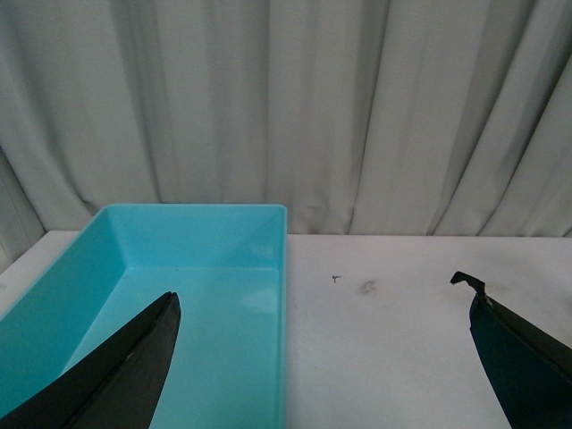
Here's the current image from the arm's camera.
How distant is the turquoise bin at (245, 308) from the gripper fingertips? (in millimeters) 363 mm
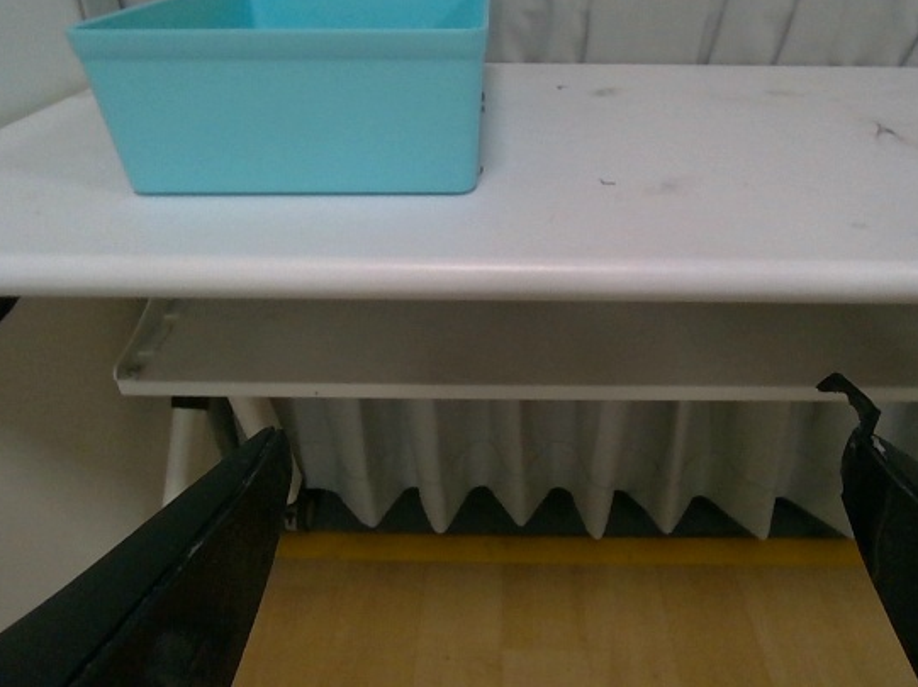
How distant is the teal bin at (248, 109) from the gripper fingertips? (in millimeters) 390 mm
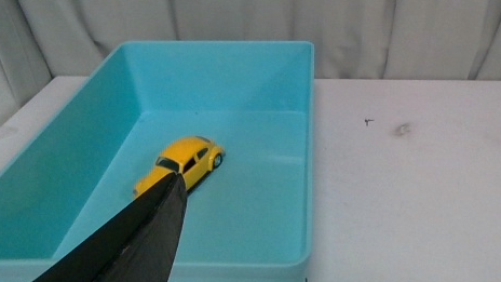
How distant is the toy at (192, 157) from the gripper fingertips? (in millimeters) 353 mm
